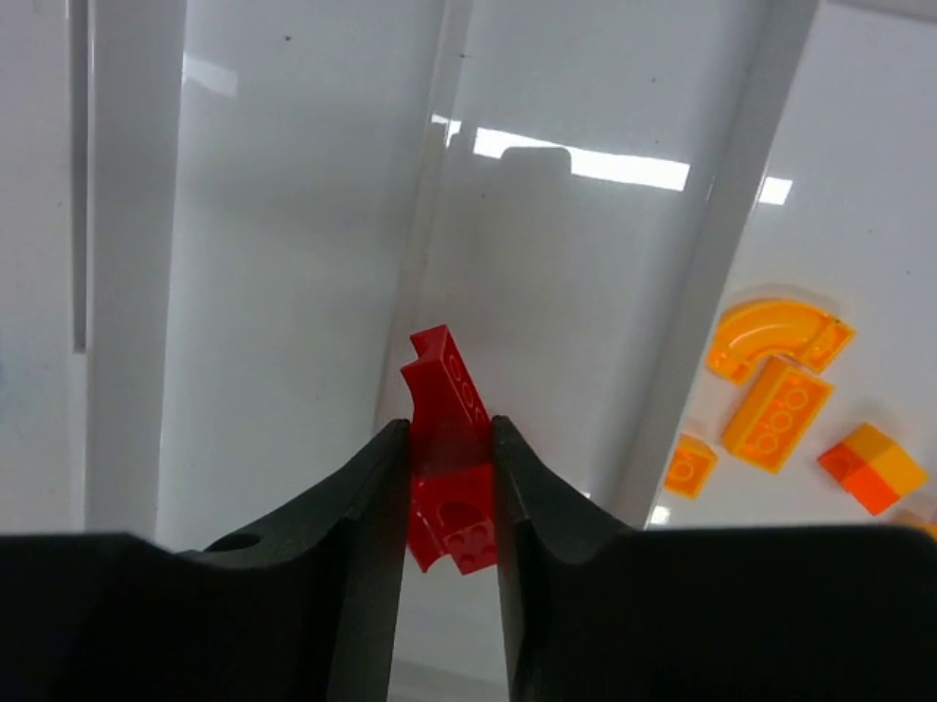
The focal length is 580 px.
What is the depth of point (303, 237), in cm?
17.7
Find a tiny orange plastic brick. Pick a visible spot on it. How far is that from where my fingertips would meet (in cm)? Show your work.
Where the fingertips would meet: pixel (451, 430), depth ≈ 14.9 cm
Tiny orange plastic brick: pixel (694, 459), depth ≈ 17.9 cm
Ahead = object depth - fingertip depth = 17.9 - 14.9 = 3.0 cm
Right of the fingertips ≈ 7.4 cm
Down from the fingertips ≈ 1.3 cm
Distance = √(ahead² + right² + down²) = √(3.0² + 7.4² + 1.3²) = 8.1 cm
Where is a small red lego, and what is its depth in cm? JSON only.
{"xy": [450, 427], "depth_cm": 14.3}
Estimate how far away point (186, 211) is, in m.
0.177
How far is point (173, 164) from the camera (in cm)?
17.2
